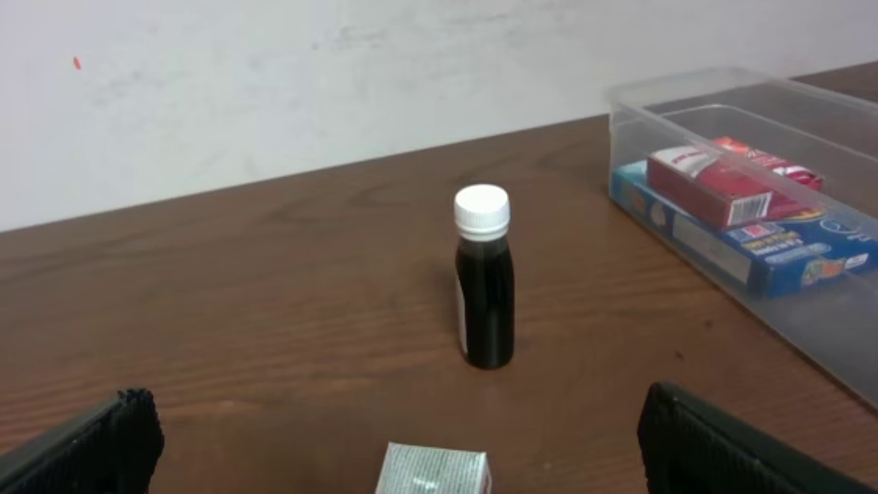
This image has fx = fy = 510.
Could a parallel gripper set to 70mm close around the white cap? Yes
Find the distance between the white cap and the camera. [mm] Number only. 272
